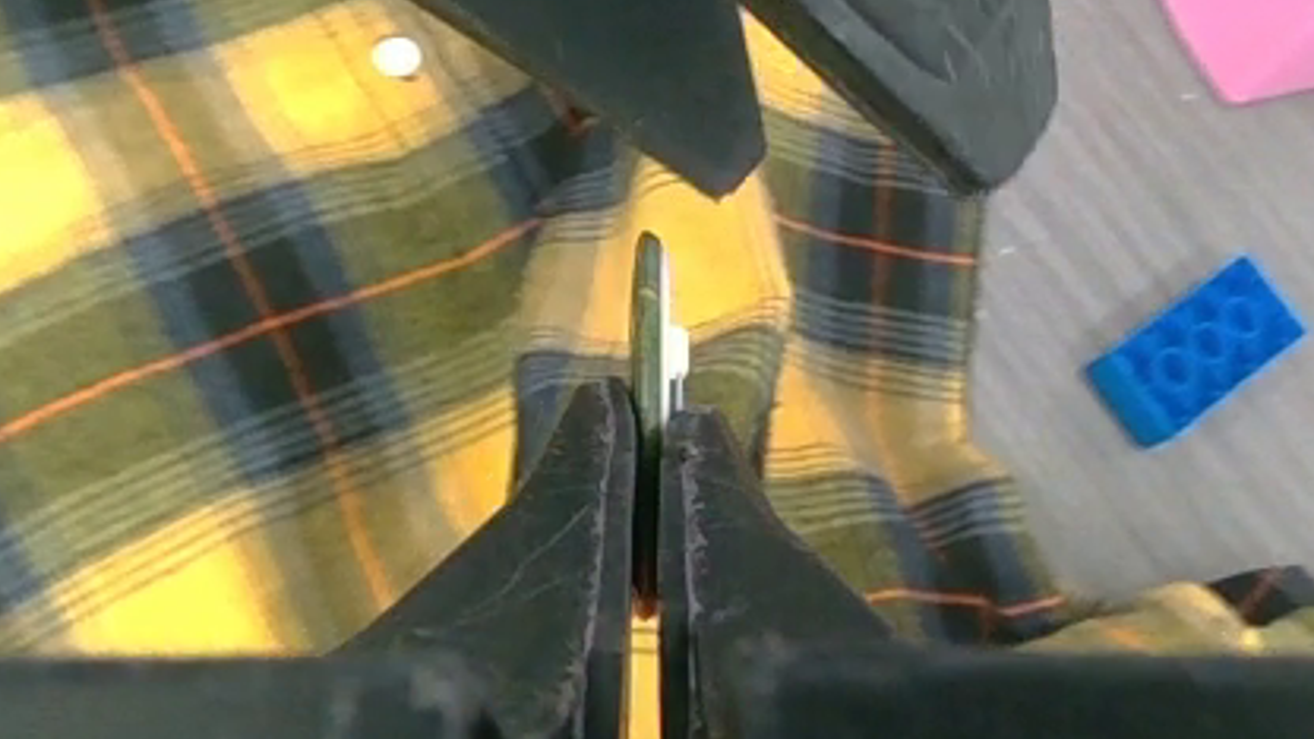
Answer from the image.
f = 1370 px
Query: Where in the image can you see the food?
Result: No food in this image.
